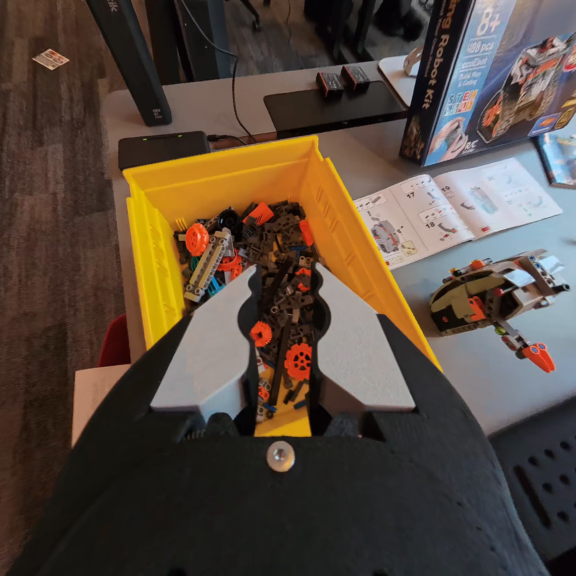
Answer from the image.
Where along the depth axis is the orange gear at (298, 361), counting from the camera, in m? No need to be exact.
0.27
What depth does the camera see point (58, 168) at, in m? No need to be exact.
1.22
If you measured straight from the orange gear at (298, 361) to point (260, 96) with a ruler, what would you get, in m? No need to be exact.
0.48
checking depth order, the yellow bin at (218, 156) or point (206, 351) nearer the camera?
point (206, 351)
